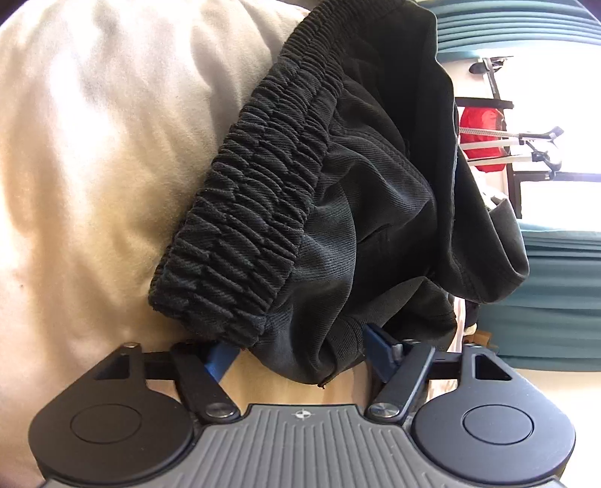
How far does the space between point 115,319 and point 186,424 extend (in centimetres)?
6.5

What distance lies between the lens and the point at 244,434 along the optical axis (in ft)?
0.172

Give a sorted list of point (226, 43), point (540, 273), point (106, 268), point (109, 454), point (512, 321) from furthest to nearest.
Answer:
point (512, 321)
point (540, 273)
point (226, 43)
point (106, 268)
point (109, 454)

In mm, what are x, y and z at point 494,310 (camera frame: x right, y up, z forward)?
(1449, -357, 1789)

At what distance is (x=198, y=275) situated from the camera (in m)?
0.093

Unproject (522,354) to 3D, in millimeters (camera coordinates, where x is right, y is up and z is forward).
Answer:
(1848, -772, 1770)

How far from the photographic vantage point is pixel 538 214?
144.6 centimetres

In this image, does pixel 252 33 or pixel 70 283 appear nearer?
pixel 70 283

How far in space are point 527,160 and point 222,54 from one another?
1353 mm

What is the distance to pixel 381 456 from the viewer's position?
46mm

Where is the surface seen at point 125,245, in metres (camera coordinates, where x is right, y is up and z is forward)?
(-0.073, 0.008, 0.098)

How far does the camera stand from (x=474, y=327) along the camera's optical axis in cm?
159.8

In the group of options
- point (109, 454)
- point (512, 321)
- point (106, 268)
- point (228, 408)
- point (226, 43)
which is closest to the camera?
point (109, 454)

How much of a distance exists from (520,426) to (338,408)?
48mm

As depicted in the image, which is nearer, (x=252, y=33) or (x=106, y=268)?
(x=106, y=268)

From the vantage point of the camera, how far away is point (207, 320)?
9.3 centimetres

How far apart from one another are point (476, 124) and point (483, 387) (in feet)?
4.702

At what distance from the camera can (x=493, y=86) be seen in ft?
3.921

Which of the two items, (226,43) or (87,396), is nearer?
(87,396)

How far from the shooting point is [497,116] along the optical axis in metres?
1.009

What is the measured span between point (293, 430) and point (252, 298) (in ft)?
0.178

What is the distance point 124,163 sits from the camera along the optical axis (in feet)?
0.310

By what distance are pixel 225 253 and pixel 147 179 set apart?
0.168 ft
